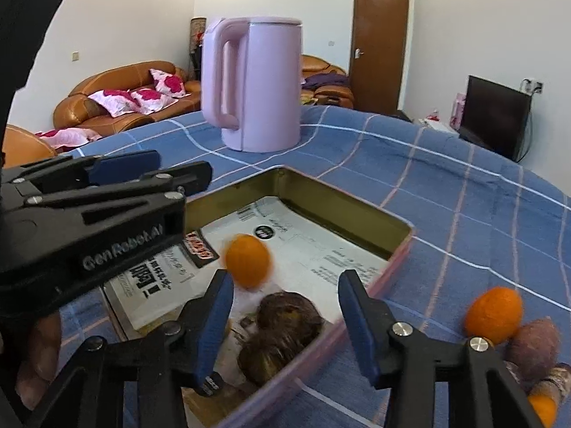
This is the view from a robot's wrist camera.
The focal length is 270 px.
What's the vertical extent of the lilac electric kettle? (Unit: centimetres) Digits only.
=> 19.1
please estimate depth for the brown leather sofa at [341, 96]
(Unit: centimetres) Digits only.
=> 304.3
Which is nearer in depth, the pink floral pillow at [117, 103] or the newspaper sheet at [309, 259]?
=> newspaper sheet
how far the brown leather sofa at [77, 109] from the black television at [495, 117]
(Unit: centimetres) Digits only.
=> 306.6
